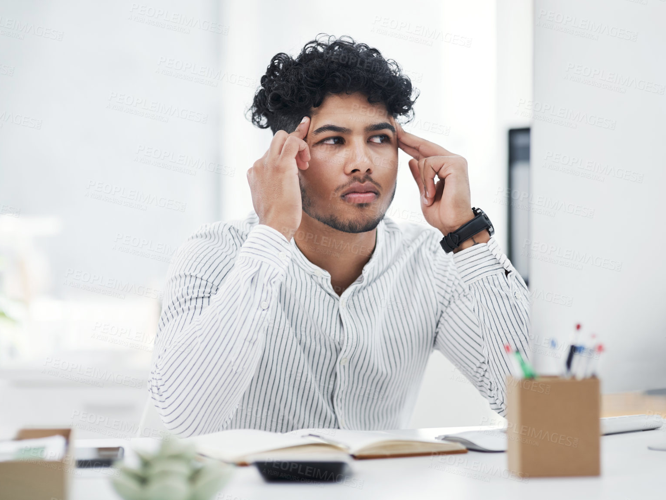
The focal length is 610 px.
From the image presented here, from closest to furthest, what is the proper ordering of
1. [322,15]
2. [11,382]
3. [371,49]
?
[371,49] → [11,382] → [322,15]

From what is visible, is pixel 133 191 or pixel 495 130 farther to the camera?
pixel 133 191

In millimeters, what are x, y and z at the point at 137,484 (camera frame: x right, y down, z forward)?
(-153, 184, 481)

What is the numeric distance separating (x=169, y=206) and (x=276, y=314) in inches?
95.6

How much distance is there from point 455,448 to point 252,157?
279cm

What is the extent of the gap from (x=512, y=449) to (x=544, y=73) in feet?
1.33

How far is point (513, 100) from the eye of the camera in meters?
2.85

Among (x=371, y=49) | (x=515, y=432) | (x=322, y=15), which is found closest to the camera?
(x=515, y=432)

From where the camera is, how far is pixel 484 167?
2898 millimetres

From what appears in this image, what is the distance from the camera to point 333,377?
125 cm

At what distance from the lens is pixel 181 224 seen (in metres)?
3.51

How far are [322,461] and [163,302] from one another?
2.12 feet

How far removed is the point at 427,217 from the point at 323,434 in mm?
575

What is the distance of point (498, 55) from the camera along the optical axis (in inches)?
114

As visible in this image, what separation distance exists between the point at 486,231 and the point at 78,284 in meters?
2.77

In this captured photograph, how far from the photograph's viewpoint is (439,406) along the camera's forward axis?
1.55 m

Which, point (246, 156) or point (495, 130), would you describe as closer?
point (495, 130)

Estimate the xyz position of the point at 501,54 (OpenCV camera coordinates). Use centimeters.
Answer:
(79, -92, 290)

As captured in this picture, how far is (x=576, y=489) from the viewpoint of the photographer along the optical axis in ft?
1.95

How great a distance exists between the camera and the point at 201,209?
355cm

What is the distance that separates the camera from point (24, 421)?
2.53 m

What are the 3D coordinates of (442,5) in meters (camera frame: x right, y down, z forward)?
(0.53, -1.18, 2.96)

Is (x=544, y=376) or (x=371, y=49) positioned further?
(x=371, y=49)
